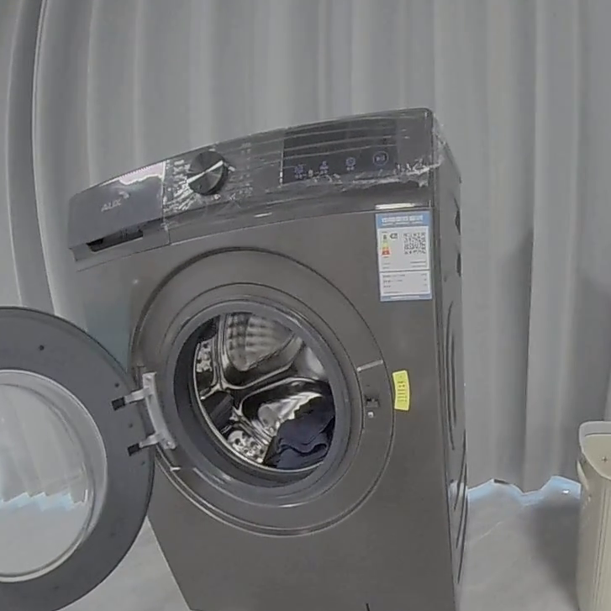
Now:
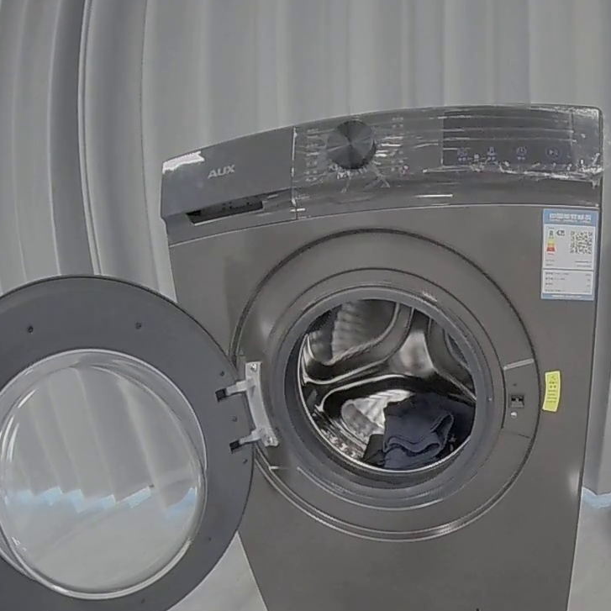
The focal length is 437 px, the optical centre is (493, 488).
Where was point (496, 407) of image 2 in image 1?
[354, 407]
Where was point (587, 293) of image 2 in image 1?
[424, 292]
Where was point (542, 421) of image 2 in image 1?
[396, 420]
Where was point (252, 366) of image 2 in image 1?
[147, 377]
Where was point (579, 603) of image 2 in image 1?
[480, 600]
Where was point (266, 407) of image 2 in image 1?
[163, 413]
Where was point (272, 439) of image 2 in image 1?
[170, 443]
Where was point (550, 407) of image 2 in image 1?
[401, 406]
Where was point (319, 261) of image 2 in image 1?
[192, 280]
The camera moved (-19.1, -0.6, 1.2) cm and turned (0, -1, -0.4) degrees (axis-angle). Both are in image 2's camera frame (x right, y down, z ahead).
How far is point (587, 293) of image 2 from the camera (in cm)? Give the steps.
Same point in image 1: (424, 292)
Lens distortion: too large to triangulate
Depth by eye ≈ 51.1 cm
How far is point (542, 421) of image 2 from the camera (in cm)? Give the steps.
Same point in image 1: (396, 420)
Lens distortion: small
Corrected for the turn = (396, 420) rotated by (0, 1, 0.4) degrees = (404, 420)
Shift in x = 404 − 542 = -138 px
Pixels from centre = 404 − 493 = -89 px
Depth = (focal length × move right − pixels from centre × move ahead) / shift = (437 × (-19.1) − (-89) × 1.2) / (-138) = (-8346.7 − (-106.8)) / (-138) = -8239.9 / (-138) = 59.7 cm
